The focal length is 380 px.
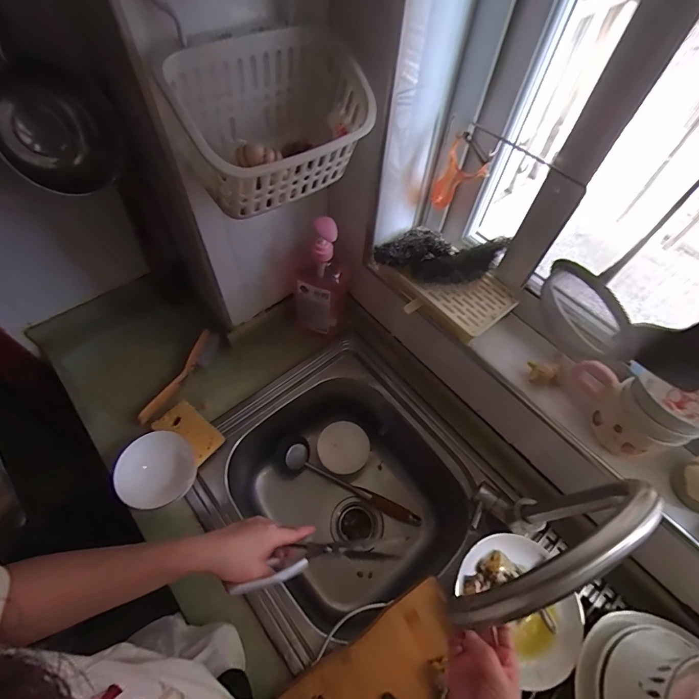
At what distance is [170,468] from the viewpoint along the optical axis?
62.1cm

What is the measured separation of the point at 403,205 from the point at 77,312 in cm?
68.6

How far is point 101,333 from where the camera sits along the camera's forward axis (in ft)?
2.593

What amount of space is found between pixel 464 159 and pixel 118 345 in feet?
2.462

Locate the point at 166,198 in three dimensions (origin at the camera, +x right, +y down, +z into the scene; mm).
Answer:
(-325, -268, 668)

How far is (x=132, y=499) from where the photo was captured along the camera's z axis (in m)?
0.598

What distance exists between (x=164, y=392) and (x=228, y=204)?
398 millimetres

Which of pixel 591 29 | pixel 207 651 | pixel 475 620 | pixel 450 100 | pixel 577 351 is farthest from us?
pixel 591 29

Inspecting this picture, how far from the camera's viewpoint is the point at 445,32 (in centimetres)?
43.4

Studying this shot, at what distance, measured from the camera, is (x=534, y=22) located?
0.416 metres

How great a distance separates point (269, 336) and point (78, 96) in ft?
1.482

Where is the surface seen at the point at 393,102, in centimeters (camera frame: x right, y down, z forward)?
(5.4, -30.4, 46.3)

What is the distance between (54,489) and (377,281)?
659mm

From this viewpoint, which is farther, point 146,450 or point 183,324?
point 183,324

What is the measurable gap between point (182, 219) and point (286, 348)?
32.1 centimetres

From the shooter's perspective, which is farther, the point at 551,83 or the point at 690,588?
the point at 551,83

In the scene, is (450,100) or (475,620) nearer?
(475,620)

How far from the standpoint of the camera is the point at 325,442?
842mm

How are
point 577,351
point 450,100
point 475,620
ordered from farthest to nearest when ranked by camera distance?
1. point 577,351
2. point 450,100
3. point 475,620

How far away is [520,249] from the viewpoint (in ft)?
1.847

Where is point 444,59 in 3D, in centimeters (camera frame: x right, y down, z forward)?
(11.7, -35.6, 46.3)

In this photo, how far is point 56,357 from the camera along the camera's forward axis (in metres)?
0.755

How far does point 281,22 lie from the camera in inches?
16.54
